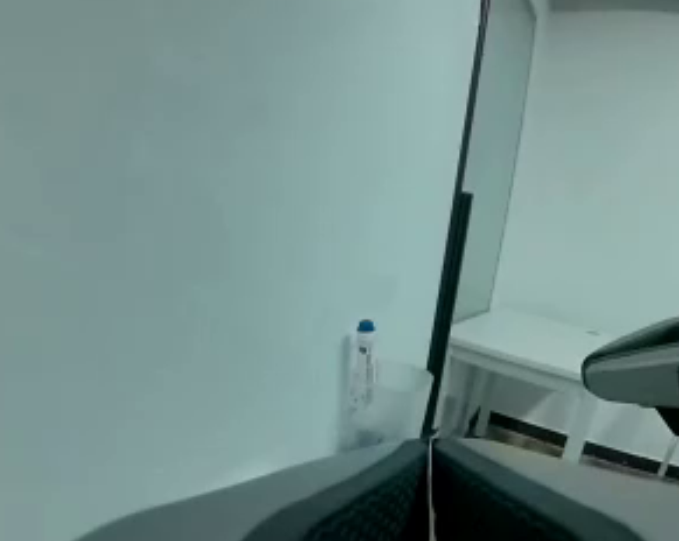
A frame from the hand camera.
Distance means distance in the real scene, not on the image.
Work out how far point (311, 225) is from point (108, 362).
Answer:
0.158 m.
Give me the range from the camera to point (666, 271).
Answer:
1.265 m.
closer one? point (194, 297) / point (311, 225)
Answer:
Point (194, 297).
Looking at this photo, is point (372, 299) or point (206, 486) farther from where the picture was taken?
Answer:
Point (372, 299).
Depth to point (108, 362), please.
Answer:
0.169 m.
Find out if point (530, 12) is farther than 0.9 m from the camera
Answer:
Yes.
